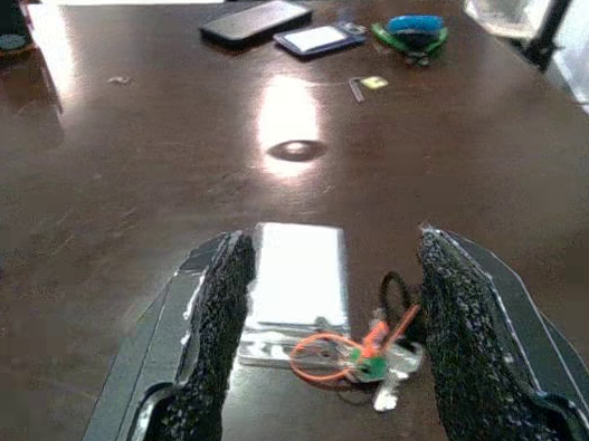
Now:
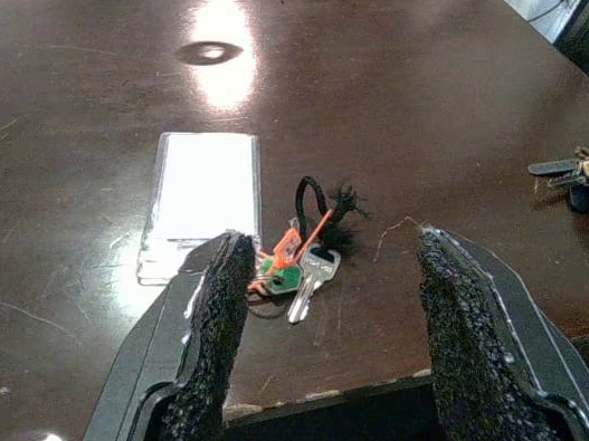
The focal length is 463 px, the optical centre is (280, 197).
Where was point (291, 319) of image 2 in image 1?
[377, 407]
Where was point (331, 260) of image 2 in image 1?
[414, 352]
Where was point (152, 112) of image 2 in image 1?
[248, 203]
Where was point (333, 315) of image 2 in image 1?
[419, 406]
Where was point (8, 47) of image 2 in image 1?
[129, 144]
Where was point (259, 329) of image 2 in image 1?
[347, 415]
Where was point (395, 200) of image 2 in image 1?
hidden
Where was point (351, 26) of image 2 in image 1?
[425, 125]
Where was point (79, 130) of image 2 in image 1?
[187, 218]
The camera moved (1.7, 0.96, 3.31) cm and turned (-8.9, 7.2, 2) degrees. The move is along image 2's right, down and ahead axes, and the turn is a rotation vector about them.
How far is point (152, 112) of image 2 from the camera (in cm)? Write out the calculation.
Match in image 1: (248, 203)
Lens distortion: small
With the camera's turn undone = (248, 203) rotated by (8.9, -7.2, -2) degrees = (187, 132)
Disparity in x = 187 - 152 = 35 px
Pixels from centre = 187 - 280 = -93 px
Depth = (focal length * move right - pixels from centre * move ahead) / disparity = (463 * 1.7 - (-93) * 3.31) / 35 = (787.1 - (-307.83)) / 35 = 1094.93 / 35 = 31.3 cm
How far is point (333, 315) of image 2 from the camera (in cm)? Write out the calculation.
Match in image 1: (419, 406)
Lens distortion: small
With the camera's turn undone = (419, 406) rotated by (8.9, -7.2, -2) degrees = (357, 316)
Disparity in x = 357 - 333 = 24 px
Pixels from centre = 357 - 280 = 77 px
Depth = (focal length * move right - pixels from centre * move ahead) / disparity = (463 * 1.7 - 77 * 3.31) / 24 = (787.1 - 254.87) / 24 = 532.23 / 24 = 22.2 cm
